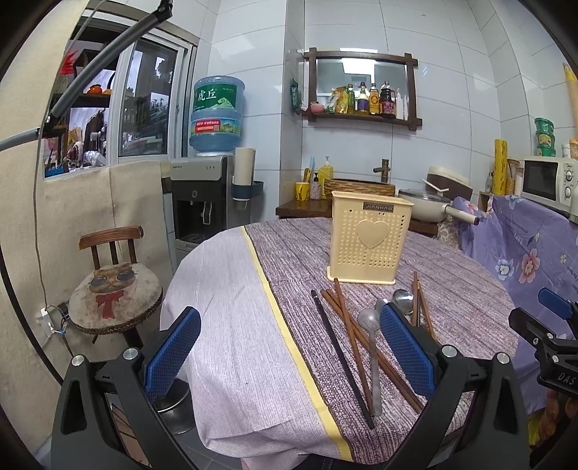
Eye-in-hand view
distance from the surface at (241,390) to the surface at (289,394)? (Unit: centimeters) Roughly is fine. Estimated: 5 centimeters.
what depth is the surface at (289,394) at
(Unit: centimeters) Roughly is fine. It's 17 centimeters away.
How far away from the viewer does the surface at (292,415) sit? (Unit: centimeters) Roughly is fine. It's about 15 centimeters away.
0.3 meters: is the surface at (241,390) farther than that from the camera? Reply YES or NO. NO
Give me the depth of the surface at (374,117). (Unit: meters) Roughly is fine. It's about 1.10 meters away.
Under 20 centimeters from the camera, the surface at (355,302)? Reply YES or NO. NO
